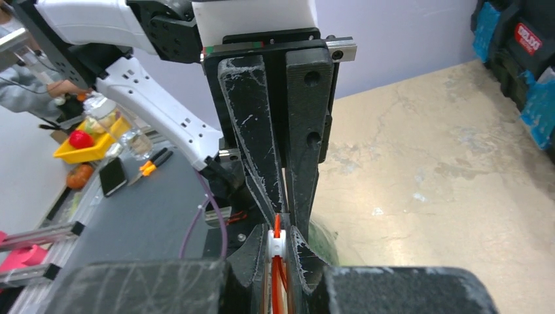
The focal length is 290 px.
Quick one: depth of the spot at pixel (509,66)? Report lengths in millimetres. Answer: 435 millimetres, roughly.
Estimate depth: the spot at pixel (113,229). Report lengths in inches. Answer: I'd estimate 26.1 inches.
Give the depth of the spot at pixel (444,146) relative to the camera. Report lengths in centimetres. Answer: That's 49.9 centimetres.
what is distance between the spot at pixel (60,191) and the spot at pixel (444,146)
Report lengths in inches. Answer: Looks like 120.5 inches.
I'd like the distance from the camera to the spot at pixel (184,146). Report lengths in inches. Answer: That's 17.4 inches.
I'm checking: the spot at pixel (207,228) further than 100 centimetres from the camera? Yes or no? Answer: no
